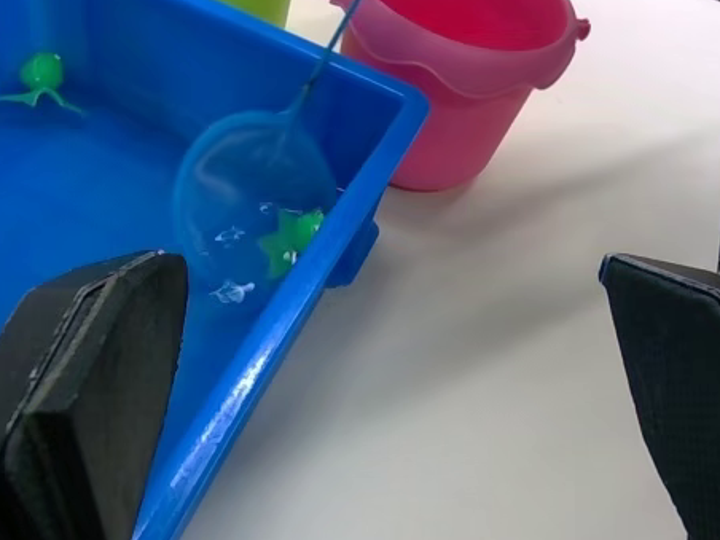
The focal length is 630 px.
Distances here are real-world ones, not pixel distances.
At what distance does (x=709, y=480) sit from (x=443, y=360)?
0.21 m

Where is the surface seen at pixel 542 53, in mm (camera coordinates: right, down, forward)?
(78, -93, 274)

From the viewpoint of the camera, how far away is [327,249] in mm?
206

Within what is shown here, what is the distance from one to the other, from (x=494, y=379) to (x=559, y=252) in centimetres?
9.9

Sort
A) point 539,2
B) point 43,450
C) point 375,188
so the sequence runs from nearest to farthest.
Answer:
point 43,450 → point 375,188 → point 539,2

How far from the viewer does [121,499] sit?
0.223 ft

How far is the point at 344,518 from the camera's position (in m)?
0.23

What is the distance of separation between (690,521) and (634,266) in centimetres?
3.5

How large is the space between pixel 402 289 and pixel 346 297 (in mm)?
30

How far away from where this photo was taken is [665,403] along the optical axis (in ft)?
0.26

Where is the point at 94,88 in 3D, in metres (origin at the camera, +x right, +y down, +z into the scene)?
(-0.126, -0.086, 0.300)

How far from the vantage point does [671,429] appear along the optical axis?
0.257 ft

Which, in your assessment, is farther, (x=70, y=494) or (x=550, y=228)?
(x=550, y=228)

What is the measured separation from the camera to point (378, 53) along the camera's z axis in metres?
0.27

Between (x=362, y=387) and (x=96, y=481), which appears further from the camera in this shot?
(x=362, y=387)

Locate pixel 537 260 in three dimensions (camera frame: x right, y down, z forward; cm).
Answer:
(9.5, -0.5, 33.9)

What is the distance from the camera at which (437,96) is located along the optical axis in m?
0.28

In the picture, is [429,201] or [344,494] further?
[429,201]

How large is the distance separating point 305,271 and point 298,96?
9.6cm

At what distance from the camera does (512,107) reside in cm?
29.9

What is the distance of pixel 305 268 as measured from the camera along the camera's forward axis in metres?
0.20

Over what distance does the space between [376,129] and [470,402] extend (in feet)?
0.40

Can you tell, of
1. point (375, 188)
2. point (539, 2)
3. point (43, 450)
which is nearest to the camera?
point (43, 450)
